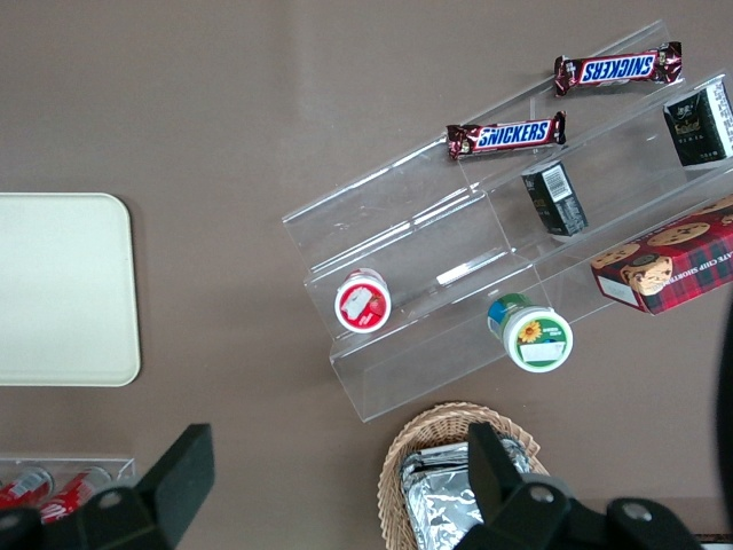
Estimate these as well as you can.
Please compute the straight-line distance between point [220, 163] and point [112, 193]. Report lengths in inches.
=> 6 in
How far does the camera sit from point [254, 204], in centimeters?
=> 56 cm
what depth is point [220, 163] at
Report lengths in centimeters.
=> 56 cm
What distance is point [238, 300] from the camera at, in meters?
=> 0.59 m
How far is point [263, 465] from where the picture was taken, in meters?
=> 0.62 m
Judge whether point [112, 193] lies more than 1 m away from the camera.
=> no
